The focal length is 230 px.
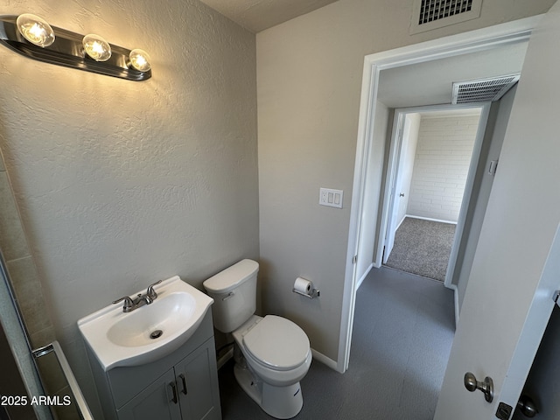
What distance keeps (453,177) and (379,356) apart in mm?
4441

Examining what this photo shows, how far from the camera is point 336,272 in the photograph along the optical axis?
5.13ft

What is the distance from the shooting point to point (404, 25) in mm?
1064

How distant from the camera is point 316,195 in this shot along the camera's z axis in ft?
4.95

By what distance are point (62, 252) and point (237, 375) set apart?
139cm

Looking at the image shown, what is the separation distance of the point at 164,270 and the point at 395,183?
2823 mm

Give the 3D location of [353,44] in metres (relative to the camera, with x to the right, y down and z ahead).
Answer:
(0.38, -0.85, 1.19)

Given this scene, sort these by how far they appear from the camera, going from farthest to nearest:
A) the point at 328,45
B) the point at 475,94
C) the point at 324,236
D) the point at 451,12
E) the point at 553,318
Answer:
the point at 475,94
the point at 324,236
the point at 328,45
the point at 451,12
the point at 553,318

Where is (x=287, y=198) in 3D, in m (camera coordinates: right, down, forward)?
(0.05, -0.08, 1.64)

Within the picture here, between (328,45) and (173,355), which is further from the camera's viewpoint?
(328,45)

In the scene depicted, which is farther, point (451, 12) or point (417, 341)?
point (417, 341)

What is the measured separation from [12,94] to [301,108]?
4.05ft

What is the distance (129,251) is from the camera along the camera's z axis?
3.70 feet

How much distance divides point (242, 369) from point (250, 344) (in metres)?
0.45

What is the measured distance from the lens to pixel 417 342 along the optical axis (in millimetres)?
2006

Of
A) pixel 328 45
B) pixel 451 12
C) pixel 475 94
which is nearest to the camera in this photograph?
pixel 451 12

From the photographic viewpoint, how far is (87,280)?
102cm

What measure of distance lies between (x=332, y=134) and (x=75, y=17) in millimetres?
1199

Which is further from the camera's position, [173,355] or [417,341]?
[417,341]

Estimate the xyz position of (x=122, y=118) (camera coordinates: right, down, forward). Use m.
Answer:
(-0.69, -0.40, 1.01)

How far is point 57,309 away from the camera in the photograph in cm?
95

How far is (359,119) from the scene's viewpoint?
1.25 metres

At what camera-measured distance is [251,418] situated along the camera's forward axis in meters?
1.45
